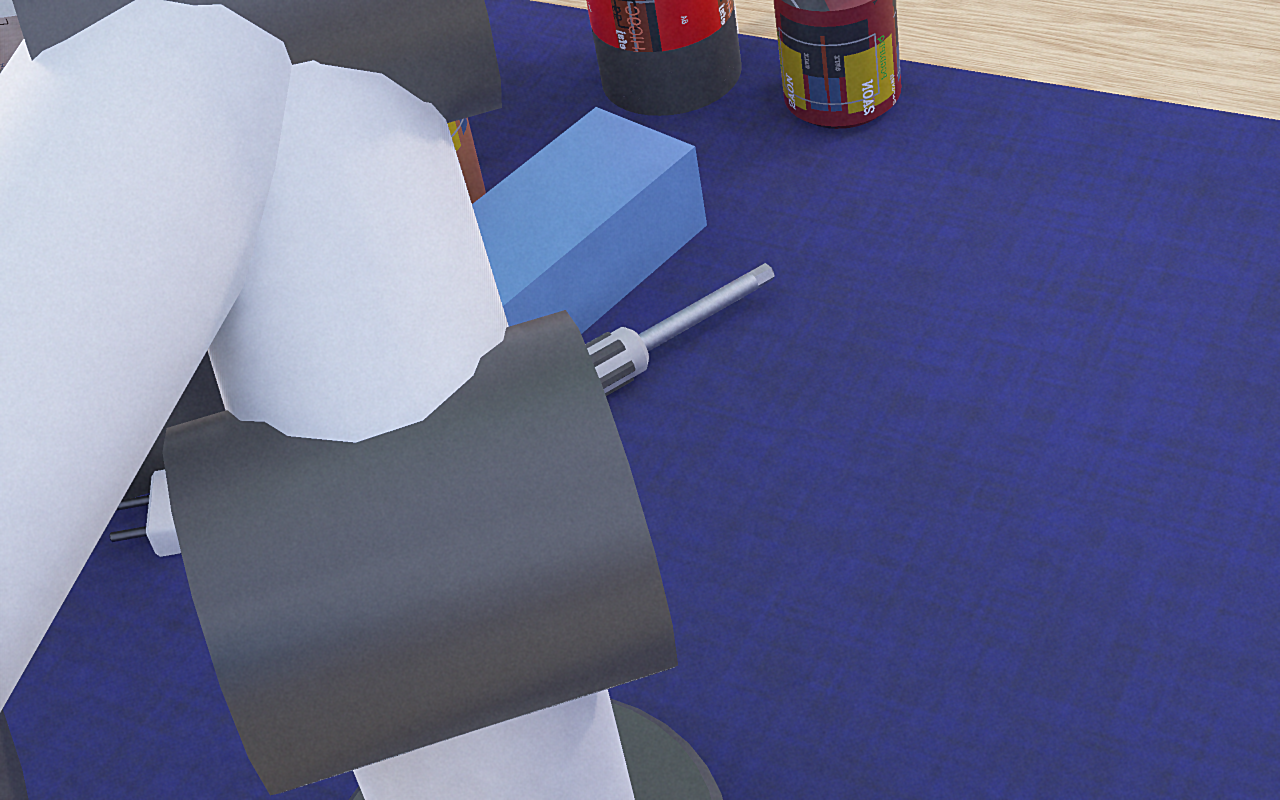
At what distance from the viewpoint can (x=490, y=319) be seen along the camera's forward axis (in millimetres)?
552

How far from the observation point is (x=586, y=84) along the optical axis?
1063 millimetres

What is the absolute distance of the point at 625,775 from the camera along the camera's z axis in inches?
25.34

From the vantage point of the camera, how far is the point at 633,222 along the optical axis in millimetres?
914

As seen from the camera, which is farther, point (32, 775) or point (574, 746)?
point (32, 775)

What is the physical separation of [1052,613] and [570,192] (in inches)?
12.04

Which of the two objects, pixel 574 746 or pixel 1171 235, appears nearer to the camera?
pixel 574 746

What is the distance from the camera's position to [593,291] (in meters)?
0.911

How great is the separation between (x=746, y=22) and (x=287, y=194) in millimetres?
1713

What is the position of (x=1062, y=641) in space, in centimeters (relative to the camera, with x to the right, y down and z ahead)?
(16.1, 9.2, 75.0)

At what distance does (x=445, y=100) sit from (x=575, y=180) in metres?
0.367

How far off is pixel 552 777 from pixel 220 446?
0.476ft

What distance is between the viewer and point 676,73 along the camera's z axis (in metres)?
1.015

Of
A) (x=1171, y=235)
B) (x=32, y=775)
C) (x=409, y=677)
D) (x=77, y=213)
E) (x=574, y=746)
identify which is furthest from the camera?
(x=1171, y=235)

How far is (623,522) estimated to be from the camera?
0.520 m

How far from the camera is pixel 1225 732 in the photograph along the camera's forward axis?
71.0cm

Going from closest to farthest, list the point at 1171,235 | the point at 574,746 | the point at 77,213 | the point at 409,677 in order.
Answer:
the point at 77,213
the point at 409,677
the point at 574,746
the point at 1171,235

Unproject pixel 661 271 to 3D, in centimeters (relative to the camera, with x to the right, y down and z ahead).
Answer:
(1.0, -6.2, 94.1)

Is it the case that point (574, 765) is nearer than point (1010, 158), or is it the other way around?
point (574, 765)

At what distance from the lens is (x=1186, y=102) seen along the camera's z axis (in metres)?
1.971

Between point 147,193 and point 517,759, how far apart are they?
198mm

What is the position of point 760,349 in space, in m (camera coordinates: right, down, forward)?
(0.055, -0.023, 0.892)

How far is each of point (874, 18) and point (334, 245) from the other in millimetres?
494
